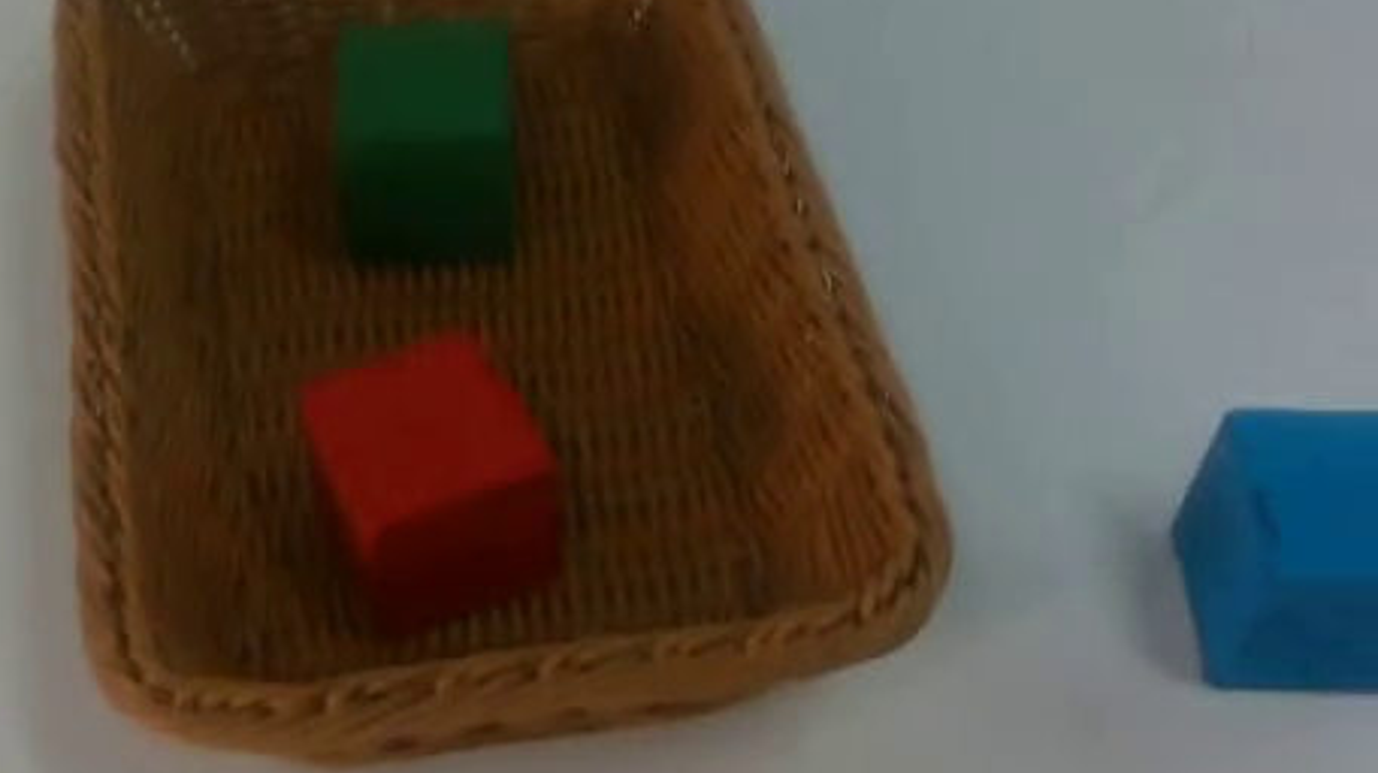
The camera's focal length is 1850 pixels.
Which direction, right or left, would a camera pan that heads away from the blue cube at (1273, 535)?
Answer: left
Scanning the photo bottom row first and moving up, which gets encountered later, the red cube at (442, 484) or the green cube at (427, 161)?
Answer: the green cube
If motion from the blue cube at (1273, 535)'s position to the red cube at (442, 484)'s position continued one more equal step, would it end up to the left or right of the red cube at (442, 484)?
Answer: left
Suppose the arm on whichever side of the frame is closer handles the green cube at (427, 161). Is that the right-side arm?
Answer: no
